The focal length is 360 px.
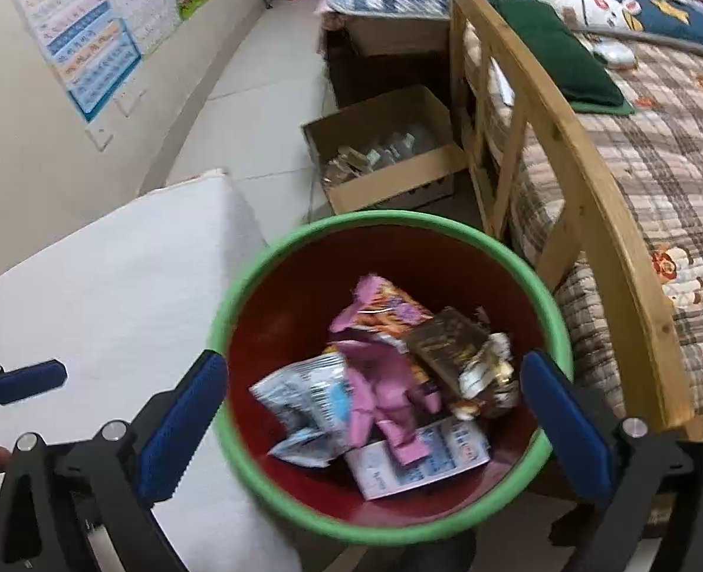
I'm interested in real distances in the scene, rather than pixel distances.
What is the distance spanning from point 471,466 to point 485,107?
484mm

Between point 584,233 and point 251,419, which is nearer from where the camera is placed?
point 584,233

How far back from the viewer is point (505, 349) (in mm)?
229

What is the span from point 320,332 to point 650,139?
0.510 meters

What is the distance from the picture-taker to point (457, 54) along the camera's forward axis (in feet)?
1.953

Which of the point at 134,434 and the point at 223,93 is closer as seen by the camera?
the point at 134,434

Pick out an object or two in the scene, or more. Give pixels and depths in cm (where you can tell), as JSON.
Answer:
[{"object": "white card", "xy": [428, 463], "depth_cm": 26.8}, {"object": "open cardboard box", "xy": [390, 156]}]

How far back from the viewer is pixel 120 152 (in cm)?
93.1

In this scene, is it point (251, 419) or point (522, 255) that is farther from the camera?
point (522, 255)

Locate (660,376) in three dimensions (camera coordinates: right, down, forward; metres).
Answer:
(0.158, 0.053, 0.134)

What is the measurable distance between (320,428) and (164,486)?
18.1cm

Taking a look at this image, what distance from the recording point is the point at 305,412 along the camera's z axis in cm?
24.1

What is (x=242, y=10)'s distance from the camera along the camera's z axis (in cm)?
168.1

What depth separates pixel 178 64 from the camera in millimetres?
1181

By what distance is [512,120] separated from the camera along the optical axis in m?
0.364

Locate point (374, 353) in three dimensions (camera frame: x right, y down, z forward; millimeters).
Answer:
(17, 49, 261)

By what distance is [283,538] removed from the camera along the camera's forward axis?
239 mm

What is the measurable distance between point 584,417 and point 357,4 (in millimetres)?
746
